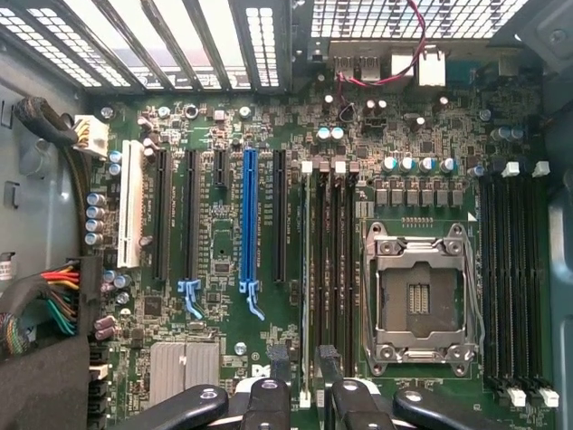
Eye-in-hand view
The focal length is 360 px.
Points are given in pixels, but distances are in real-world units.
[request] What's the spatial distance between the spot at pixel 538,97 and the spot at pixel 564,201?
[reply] 7.8 centimeters.
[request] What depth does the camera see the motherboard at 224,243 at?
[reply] 25.1 centimeters.
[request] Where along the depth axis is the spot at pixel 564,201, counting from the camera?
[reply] 23.9 centimeters.
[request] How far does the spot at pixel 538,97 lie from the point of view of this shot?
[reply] 25.6 centimeters.
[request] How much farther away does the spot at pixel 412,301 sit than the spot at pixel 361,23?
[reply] 3.6 centimeters.
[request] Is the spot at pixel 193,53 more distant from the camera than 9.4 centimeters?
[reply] Yes.
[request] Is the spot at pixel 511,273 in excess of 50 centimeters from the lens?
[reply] No.
